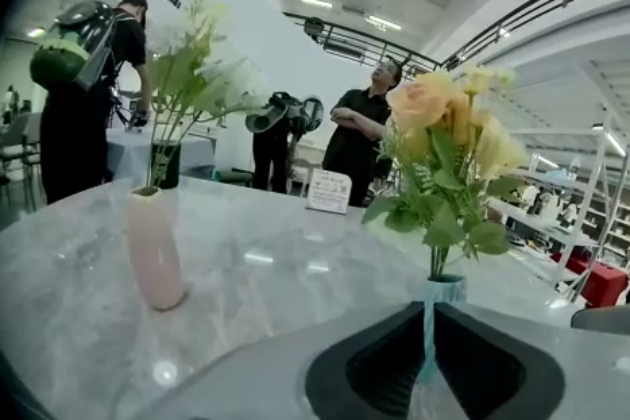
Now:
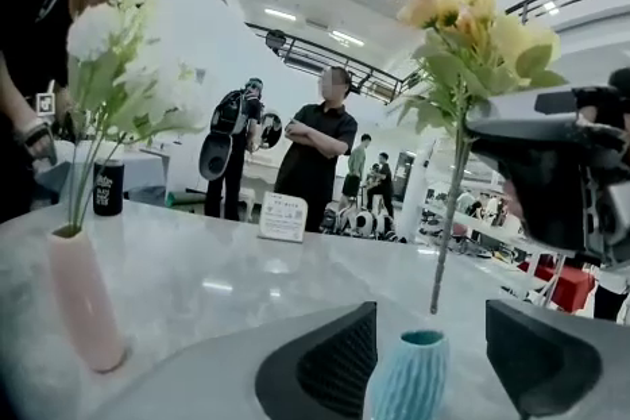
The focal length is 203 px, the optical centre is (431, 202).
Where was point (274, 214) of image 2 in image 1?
[321, 188]
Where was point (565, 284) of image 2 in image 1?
[598, 279]
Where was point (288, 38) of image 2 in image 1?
[325, 25]
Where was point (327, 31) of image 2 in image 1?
[364, 17]
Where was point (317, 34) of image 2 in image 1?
[354, 20]
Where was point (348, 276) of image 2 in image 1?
[387, 246]
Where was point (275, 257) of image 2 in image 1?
[322, 227]
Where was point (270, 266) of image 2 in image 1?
[317, 234]
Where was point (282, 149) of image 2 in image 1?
[327, 132]
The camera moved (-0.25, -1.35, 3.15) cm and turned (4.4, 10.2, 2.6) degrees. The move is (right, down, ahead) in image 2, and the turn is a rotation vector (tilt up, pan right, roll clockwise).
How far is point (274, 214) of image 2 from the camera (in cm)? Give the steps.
Same point in image 1: (321, 188)
Lens distortion: too large to triangulate
Depth ≈ 45.1 cm
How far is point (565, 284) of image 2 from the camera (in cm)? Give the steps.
Same point in image 1: (598, 279)
Lens distortion: too large to triangulate
Depth ≈ 174.5 cm
